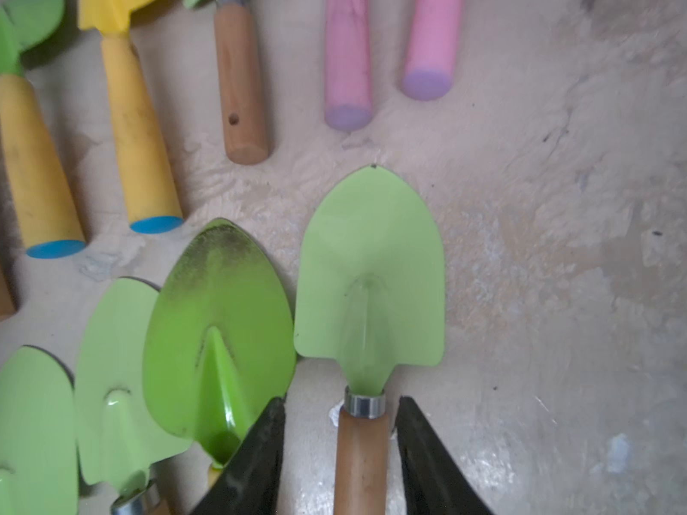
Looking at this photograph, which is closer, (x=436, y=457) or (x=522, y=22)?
(x=436, y=457)

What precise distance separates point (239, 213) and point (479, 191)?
5.24 inches

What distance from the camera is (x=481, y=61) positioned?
6.30 inches

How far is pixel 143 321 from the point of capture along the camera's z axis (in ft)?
0.541

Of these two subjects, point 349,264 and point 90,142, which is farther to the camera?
point 90,142

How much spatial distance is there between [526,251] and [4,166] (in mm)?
330

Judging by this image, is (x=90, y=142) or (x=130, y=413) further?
(x=90, y=142)

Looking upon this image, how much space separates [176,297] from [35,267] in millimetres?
117

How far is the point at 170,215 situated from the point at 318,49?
0.411ft

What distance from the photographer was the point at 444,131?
0.158 m

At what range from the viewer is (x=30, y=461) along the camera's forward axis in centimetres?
15.1

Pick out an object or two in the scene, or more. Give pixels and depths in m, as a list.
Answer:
- pale-green pointed shovel (369, 268): 0.145 m

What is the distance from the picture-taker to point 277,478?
87 mm

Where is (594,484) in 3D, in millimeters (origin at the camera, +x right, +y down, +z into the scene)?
(112, 94, 130)

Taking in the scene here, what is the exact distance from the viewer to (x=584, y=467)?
13.1cm

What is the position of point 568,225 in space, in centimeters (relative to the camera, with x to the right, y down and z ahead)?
(11.2, -1.5, 14.5)

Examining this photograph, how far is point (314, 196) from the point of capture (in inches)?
6.44

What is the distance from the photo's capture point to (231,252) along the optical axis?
0.155 metres
